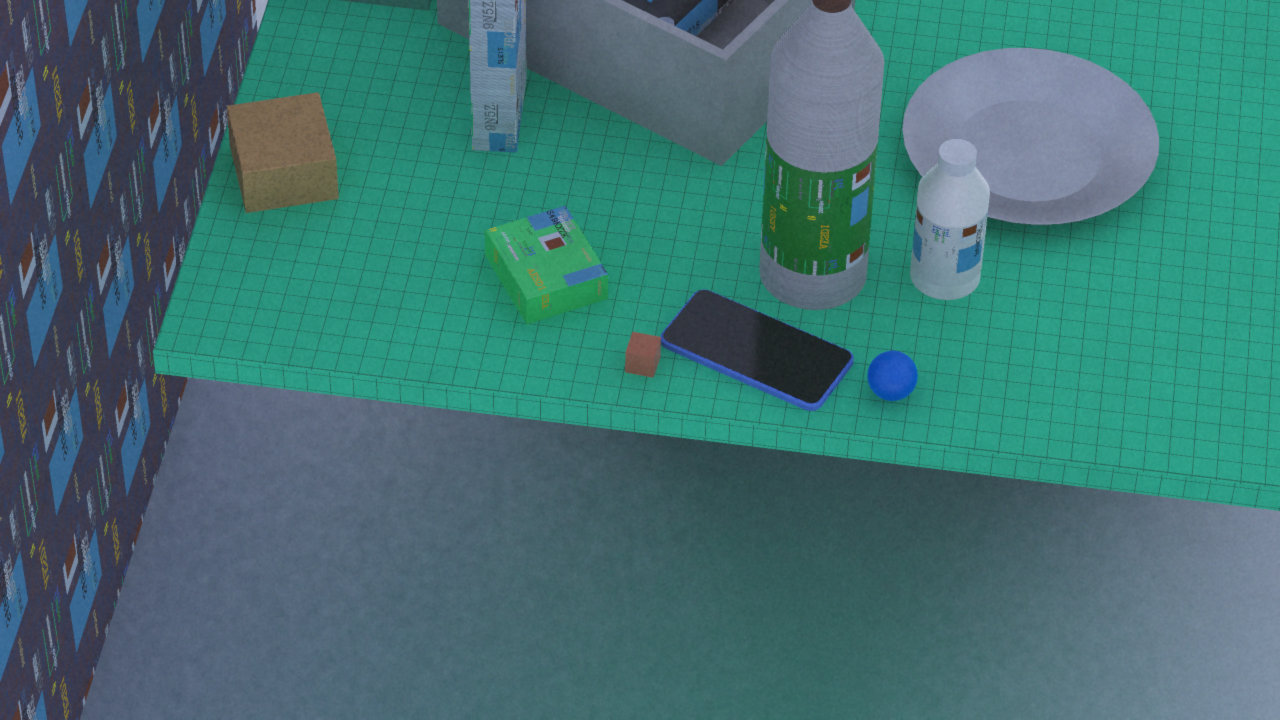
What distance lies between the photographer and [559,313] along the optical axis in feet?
10.16

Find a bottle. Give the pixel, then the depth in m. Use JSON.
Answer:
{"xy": [950, 224], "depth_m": 3.053}

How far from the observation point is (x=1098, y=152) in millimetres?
3230

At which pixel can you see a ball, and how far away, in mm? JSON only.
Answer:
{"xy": [892, 375], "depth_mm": 3010}

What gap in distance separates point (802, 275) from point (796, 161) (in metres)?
0.12

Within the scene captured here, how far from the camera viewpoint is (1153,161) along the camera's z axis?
3.20m

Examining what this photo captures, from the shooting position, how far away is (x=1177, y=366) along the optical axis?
120.81 inches

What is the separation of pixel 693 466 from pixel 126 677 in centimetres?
64.2

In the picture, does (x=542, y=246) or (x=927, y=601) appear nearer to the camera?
(x=542, y=246)

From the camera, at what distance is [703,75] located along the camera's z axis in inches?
124.40

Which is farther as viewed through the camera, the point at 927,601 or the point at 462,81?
the point at 927,601

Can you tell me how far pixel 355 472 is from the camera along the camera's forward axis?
404.5 centimetres

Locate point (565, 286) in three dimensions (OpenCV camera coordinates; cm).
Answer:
(-6.0, -5.9, 307.7)

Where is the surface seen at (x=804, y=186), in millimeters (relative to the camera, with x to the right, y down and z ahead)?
(129, -136, 3007)

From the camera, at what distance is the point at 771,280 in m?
3.11

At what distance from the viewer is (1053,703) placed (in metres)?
3.85

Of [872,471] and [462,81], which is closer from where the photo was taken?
[462,81]

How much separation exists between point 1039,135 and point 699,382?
0.41m

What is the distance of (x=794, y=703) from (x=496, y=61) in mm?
950
